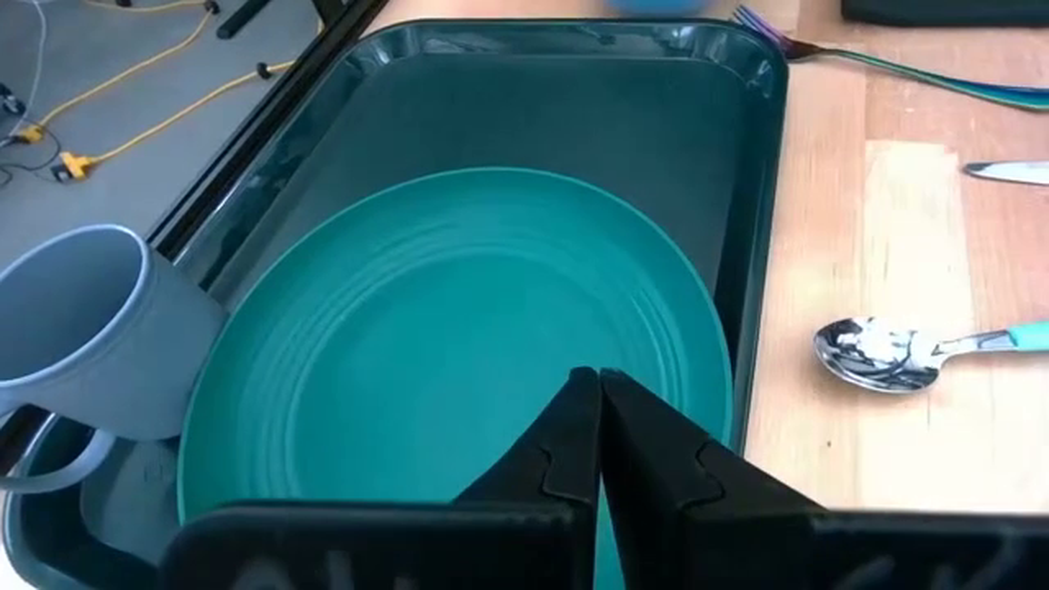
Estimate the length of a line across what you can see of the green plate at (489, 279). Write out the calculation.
Physical size ≈ 25.6 cm
Edge pixels: (195, 390), (700, 282)
Size in pixels = √((700 − 195)² + (390 − 282)²) = 516 px
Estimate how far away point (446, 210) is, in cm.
32.1
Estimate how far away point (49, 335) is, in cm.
25.9
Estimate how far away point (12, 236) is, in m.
2.19
